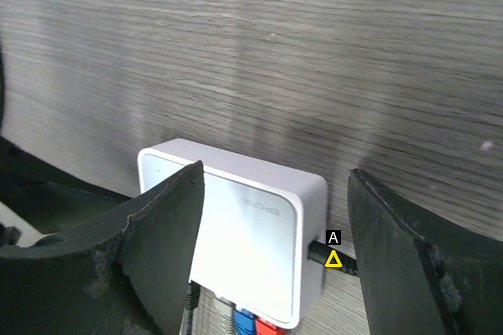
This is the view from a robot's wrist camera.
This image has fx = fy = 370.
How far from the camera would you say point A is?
15.3 cm
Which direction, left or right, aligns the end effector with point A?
right
